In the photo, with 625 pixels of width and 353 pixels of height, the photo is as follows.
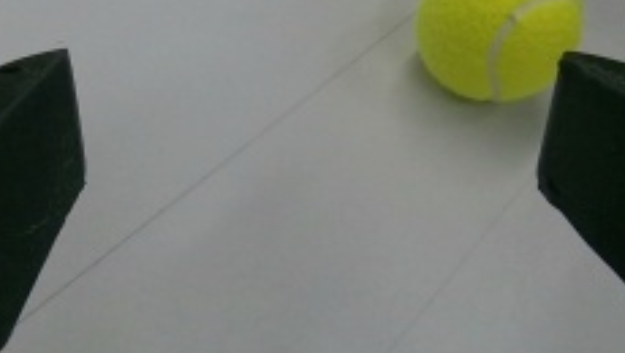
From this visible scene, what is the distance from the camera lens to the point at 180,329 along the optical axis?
194 mm

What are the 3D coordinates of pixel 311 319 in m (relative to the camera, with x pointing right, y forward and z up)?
(-0.001, 0.203, -0.048)

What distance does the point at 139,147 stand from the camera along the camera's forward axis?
0.753 ft

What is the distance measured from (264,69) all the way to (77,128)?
6.76 inches

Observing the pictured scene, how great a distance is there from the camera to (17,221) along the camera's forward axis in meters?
0.079

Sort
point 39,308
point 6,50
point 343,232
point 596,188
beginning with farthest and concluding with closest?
point 6,50, point 343,232, point 39,308, point 596,188

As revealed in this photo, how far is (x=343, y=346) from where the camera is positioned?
0.200m

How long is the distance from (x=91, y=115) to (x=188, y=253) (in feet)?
0.244

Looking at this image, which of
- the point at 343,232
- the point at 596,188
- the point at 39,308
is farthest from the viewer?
the point at 343,232

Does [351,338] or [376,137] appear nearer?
[351,338]

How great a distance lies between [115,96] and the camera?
241 mm

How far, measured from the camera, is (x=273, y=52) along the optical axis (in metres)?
0.269

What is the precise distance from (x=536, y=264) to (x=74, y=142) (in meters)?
0.185

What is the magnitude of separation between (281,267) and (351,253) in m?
0.027

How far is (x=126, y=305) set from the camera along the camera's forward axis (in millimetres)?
195

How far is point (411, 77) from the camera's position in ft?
0.897

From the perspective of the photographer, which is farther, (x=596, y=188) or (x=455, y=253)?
(x=455, y=253)

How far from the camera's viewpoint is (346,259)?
8.57 inches

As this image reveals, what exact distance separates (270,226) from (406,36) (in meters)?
0.127

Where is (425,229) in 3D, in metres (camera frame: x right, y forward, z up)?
(0.042, 0.230, -0.020)

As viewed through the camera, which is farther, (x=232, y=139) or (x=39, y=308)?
(x=232, y=139)

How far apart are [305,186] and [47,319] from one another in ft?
0.337

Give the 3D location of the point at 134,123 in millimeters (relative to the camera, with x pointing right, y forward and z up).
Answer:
(-73, 235, 22)
